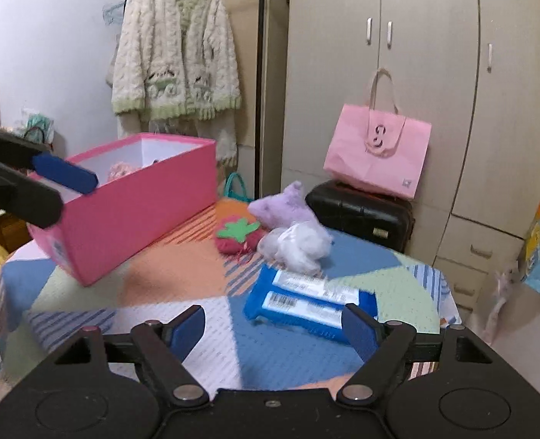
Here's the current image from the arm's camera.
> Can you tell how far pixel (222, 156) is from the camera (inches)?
about 54.4 inches
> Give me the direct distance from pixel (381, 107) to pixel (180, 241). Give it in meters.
about 0.839 meters
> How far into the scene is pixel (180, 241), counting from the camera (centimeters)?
about 39.1 centimeters
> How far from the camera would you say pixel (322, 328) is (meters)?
about 0.242 meters
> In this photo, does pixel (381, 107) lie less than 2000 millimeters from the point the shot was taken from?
yes
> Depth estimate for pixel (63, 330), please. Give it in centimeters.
about 22.6 centimeters
